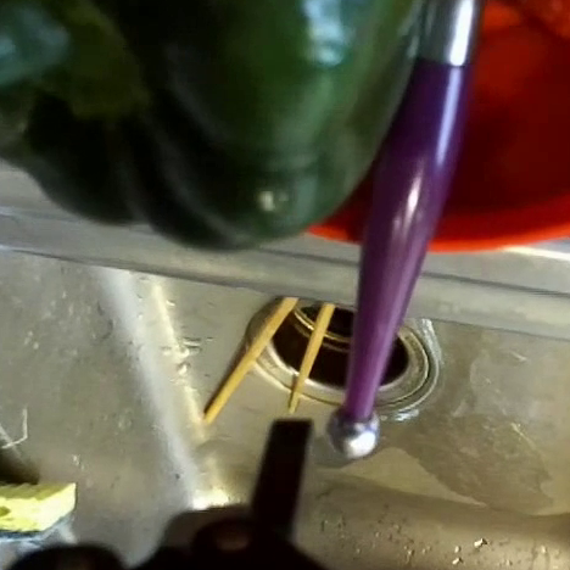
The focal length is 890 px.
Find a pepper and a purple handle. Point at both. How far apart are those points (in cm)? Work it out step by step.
Pepper: at (167, 63), depth ≈ 10.4 cm
Purple handle: at (417, 163), depth ≈ 15.8 cm
Gap in the image plane ≈ 3.0 cm
Depth gap = 15.8 − 10.4 = 5.4 cm
Distance = √(gap in the image plane² + depth gap²) = √(3.0² + 5.4²) = 6.2 cm
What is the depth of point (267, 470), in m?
0.139
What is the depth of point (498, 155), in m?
0.171
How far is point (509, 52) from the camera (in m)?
0.167
